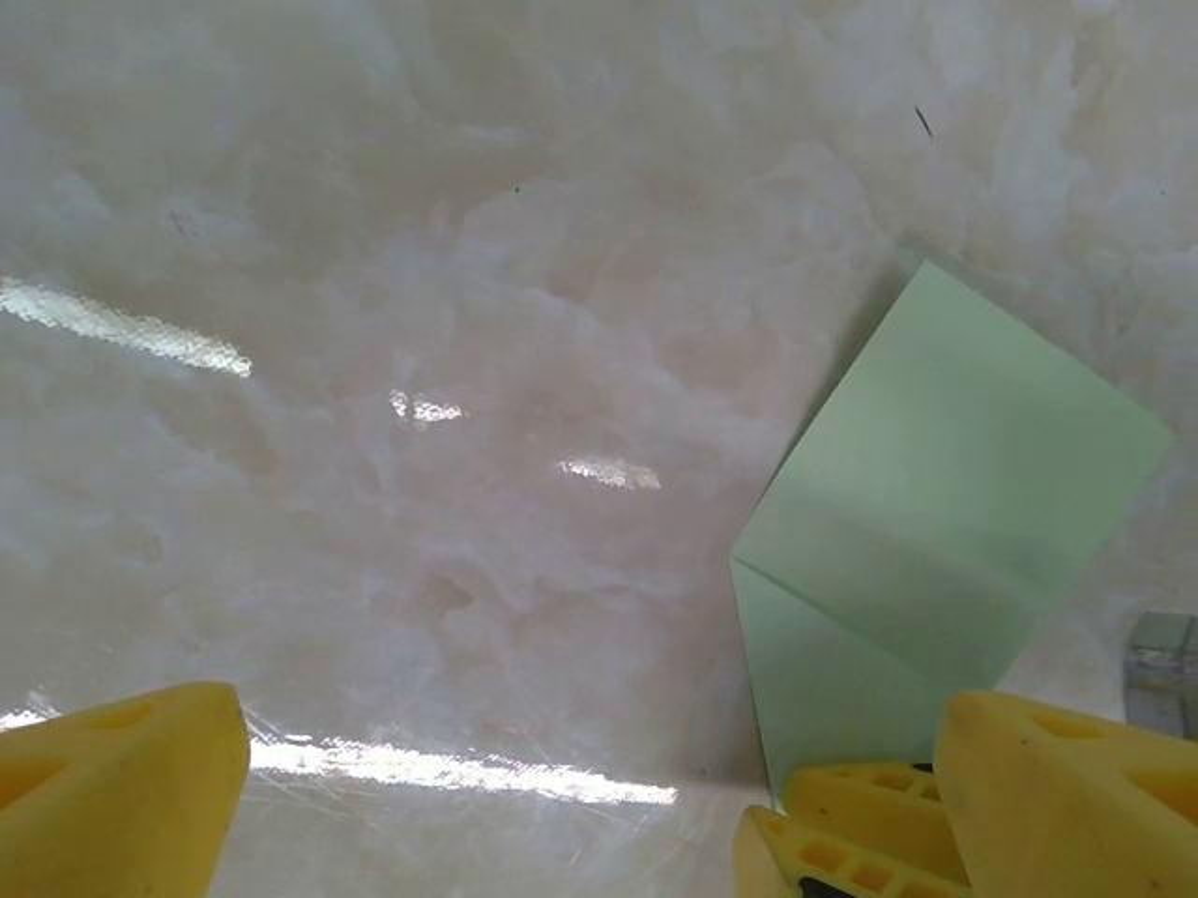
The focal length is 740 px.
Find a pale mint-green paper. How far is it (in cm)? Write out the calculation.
Position in the image: (946, 524)
Edges: (763, 757), (1052, 347)
Apparent span = √((1052 - 763)² + (757 - 347)²) = 502 px
True span ≈ 15.3 cm
Depth = focal length · true span / apparent span = 740 · 15.3 / 502 = 22.6 cm
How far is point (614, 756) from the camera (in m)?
0.20
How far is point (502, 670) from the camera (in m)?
0.19
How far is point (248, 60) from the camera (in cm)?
14.7
